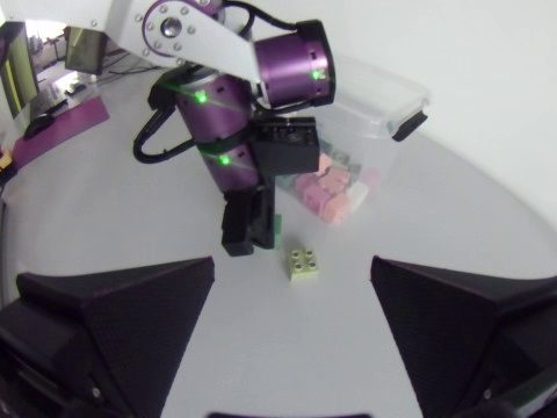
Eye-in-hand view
depth at the spot at pixel (486, 252) - 0.324 m
the spot at pixel (197, 123) z-depth - 0.186 m
range offset the spot at pixel (498, 116) behind the spot at pixel (309, 318) - 0.128 m
